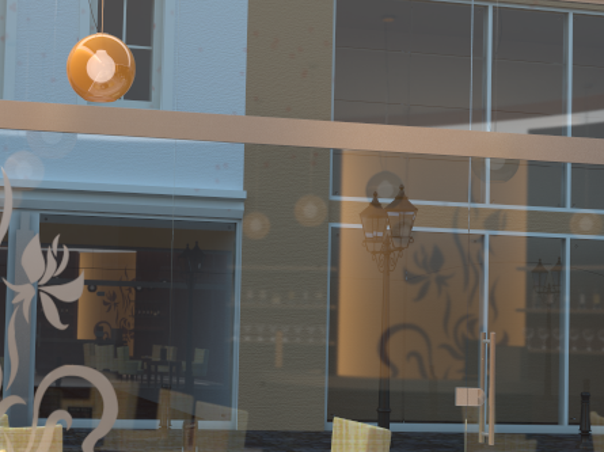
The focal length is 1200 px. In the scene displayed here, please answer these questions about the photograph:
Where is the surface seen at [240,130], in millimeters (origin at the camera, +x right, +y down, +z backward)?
(-321, -494, -6301)

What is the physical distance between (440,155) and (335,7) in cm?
97

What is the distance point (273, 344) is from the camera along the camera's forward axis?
6280 mm

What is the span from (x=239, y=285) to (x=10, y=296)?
119 cm

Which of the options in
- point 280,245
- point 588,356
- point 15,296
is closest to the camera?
point 15,296

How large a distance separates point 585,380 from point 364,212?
1.57 m

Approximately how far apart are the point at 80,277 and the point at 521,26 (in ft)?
9.24

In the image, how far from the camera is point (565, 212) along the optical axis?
22.5 ft

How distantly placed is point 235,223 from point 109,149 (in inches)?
29.8

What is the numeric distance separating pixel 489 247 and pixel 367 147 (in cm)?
88

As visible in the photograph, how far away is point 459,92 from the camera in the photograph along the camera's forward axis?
22.0 feet

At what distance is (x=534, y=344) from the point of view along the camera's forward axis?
6.74 meters

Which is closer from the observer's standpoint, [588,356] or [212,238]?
[212,238]

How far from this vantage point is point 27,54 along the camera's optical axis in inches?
236

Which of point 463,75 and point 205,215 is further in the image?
point 463,75

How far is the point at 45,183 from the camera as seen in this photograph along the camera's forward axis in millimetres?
5968

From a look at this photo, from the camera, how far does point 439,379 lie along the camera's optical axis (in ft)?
21.5

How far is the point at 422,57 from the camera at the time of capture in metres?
6.67

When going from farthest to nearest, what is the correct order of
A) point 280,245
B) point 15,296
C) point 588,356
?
point 588,356 → point 280,245 → point 15,296

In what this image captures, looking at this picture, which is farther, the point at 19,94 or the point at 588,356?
the point at 588,356

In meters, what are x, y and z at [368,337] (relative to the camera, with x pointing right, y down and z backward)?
(0.35, 0.59, -6.45)

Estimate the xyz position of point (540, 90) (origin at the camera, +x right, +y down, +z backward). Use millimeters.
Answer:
(1302, -744, -6869)

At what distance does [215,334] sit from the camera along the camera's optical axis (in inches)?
244
